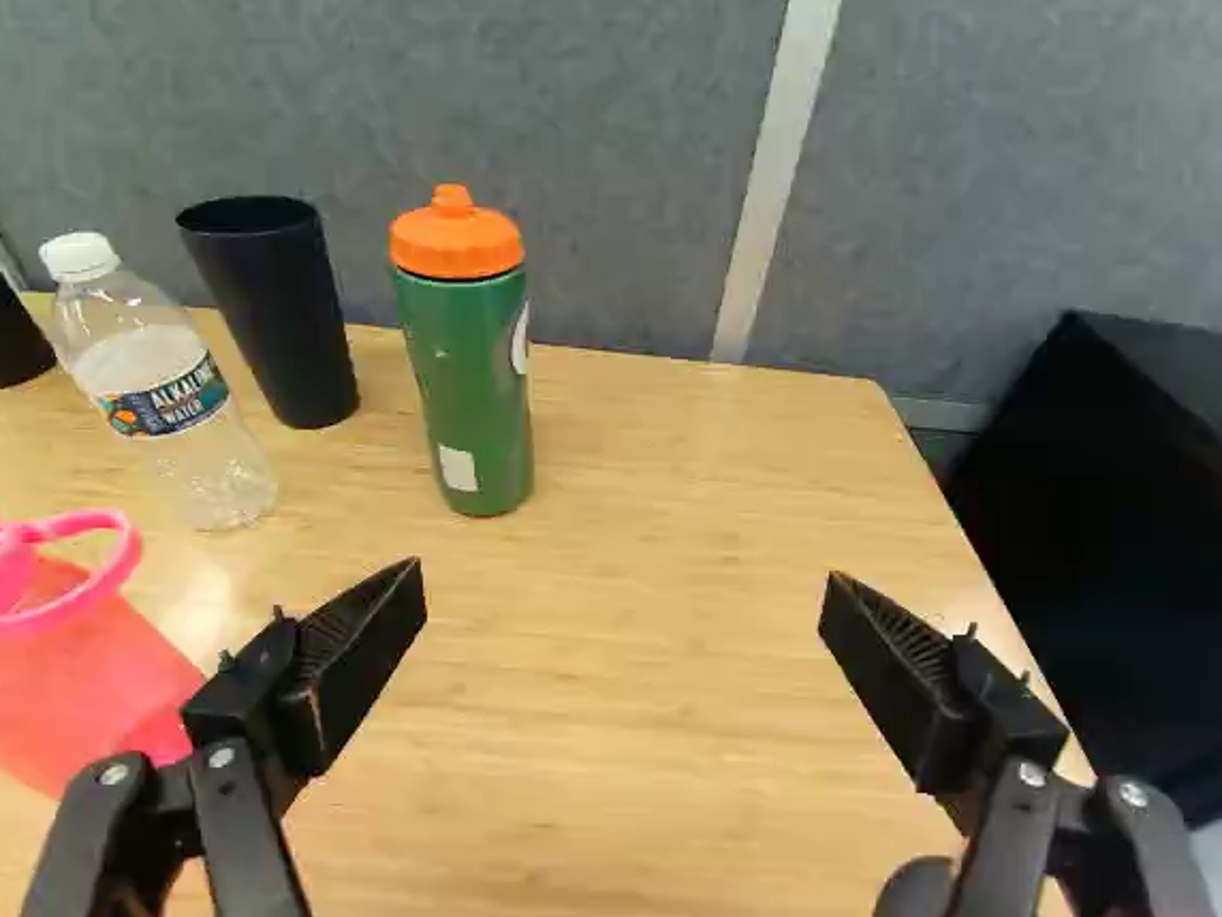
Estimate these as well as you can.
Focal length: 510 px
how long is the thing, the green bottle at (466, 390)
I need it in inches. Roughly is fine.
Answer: About 8 in.
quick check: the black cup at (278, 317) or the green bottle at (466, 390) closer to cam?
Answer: The green bottle.
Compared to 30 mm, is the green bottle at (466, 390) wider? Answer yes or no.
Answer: Yes.
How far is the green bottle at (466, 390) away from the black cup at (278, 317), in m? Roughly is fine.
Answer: About 0.18 m.
